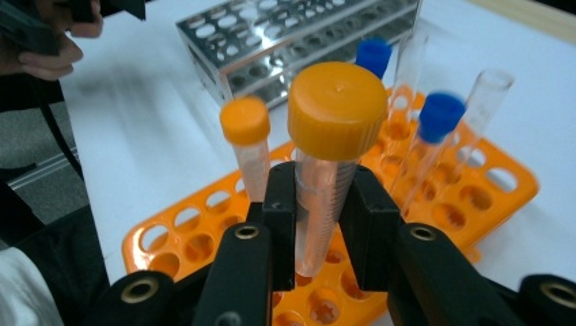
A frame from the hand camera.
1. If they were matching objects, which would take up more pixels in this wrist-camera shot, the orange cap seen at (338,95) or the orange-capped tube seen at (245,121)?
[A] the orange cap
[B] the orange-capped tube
[A]
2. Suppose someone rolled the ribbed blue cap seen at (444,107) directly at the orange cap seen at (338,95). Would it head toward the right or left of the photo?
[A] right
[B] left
[B]
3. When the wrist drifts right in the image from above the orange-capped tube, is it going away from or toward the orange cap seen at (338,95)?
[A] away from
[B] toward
[B]
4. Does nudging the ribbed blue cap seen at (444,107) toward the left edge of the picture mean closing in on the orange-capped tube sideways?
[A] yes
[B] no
[A]
